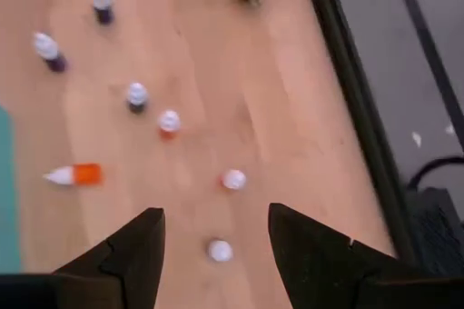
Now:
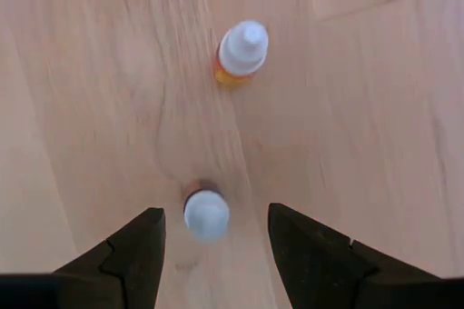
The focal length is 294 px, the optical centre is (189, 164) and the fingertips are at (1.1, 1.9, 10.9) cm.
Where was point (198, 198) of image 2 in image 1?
[214, 244]
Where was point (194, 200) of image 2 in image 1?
[212, 245]
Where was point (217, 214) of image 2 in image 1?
[225, 249]
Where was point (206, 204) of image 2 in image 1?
[219, 247]
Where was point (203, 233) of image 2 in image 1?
[219, 258]
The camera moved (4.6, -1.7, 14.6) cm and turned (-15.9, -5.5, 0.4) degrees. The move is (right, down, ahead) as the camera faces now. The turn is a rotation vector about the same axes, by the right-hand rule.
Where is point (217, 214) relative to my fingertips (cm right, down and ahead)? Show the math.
Match in image 1: (225, 249)
Lens distortion: small
With the camera's turn undone = (225, 249) rotated by (15.9, 5.5, -0.4) degrees = (253, 165)
Parallax in y = 165 − 214 = -49 px
Pixels from centre = 165 − 164 = 1 px
Depth = (focal length × move down − pixels from centre × move ahead) / parallax = (294 × (-1.7) − 1 × 14.6) / (-49) = (-499.8 − 14.6) / (-49) = -514.4 / (-49) = 10.5 cm
Right of the camera = (x − centre x) × depth / focal length = (217 − 189) × 10.5 / 294 = 1.0 cm
Down from the camera = (y − centre y) × depth / focal length = (214 − 164) × 10.5 / 294 = 1.8 cm
From the fingertips = (right, down, depth) − fingertips = (1.0, 1.8, 10.5) − (1.1, 1.9, 10.9) = (-0.1, -0.1, -0.4) cm
Between the fingers? yes
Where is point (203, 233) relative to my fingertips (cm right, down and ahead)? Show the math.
Match in image 1: (219, 258)
Lens distortion: small
With the camera's turn undone = (219, 258) rotated by (15.9, 5.5, -0.4) degrees = (246, 174)
Parallax in y = 174 − 233 = -59 px
Pixels from centre = 174 − 164 = 10 px
Depth = (focal length × move down − pixels from centre × move ahead) / parallax = (294 × (-1.7) − 10 × 14.6) / (-59) = (-499.8 − 146) / (-59) = -645.8 / (-59) = 10.9 cm
Right of the camera = (x − centre x) × depth / focal length = (203 − 189) × 10.9 / 294 = 0.5 cm
Down from the camera = (y − centre y) × depth / focal length = (233 − 164) × 10.9 / 294 = 2.6 cm
From the fingertips = (right, down, depth) − fingertips = (0.5, 2.6, 10.9) − (1.1, 1.9, 10.9) = (-0.6, 0.7, 0.0) cm
Between the fingers? yes
